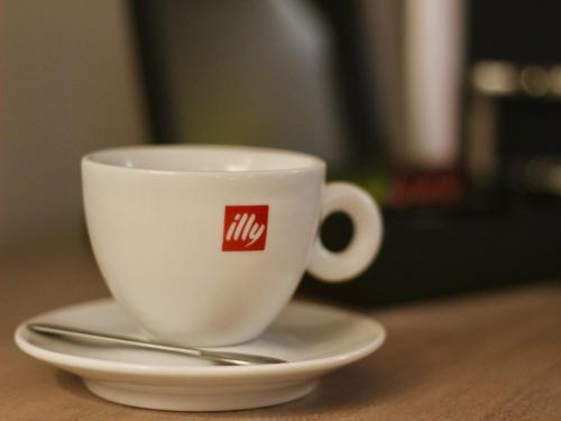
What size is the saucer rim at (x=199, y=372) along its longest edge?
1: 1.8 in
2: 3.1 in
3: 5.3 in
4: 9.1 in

3

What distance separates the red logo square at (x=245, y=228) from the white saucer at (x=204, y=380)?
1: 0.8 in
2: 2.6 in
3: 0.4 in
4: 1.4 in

2

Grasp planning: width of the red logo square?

0.7 in

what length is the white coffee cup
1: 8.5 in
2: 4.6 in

2

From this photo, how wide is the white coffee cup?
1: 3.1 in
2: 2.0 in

1

